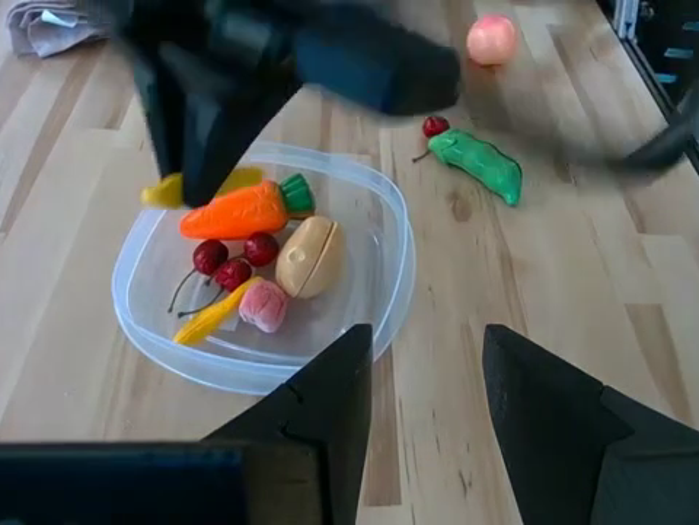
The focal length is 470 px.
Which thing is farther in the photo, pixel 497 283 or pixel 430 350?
pixel 497 283

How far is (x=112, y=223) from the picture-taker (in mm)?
364

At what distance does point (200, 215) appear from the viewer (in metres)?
0.33

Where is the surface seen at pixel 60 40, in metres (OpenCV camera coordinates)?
(-0.270, -0.209, 0.470)

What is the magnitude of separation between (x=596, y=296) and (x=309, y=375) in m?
0.34

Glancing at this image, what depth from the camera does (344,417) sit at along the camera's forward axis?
2.74 inches

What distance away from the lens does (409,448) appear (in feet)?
0.92

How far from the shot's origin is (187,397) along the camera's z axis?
0.957ft

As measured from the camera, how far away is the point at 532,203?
403 mm

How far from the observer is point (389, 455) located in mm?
276

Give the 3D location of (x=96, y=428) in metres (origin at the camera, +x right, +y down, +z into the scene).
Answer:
(-0.143, 0.094, 0.279)

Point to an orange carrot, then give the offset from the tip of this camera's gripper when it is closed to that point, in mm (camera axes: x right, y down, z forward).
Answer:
[235,215], offset (-97, -52, 219)

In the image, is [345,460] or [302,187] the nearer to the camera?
[345,460]

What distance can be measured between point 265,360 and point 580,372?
24.6cm

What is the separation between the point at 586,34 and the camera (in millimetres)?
584

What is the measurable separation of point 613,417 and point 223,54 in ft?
0.61

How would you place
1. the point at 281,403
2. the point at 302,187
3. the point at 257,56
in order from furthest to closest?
the point at 302,187, the point at 257,56, the point at 281,403

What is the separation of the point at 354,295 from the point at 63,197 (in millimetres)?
234
